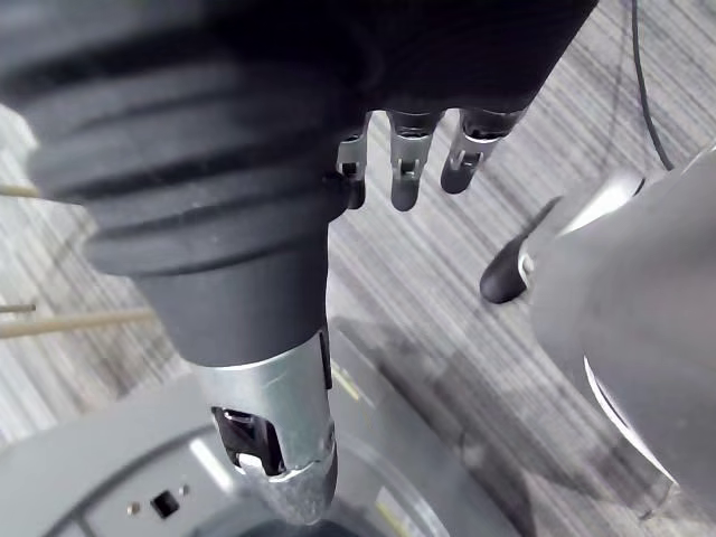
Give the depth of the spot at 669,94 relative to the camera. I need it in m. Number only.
0.467

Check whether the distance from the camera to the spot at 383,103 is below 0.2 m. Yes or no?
Yes.

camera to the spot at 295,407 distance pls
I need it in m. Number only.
0.066

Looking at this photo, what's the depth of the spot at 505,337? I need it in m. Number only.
0.549

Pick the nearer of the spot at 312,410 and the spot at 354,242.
spot at 312,410

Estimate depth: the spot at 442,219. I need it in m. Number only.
0.567

